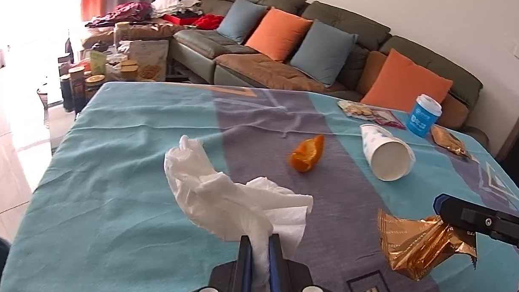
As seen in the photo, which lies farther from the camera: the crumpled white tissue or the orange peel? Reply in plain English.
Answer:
The orange peel lies farther out.
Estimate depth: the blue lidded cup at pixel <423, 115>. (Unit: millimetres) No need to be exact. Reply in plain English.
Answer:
Close to 436mm.
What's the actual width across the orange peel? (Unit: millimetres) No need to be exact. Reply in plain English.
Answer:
Around 29mm across.
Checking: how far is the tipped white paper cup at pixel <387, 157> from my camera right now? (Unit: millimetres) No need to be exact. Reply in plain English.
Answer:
I'd say 295mm.
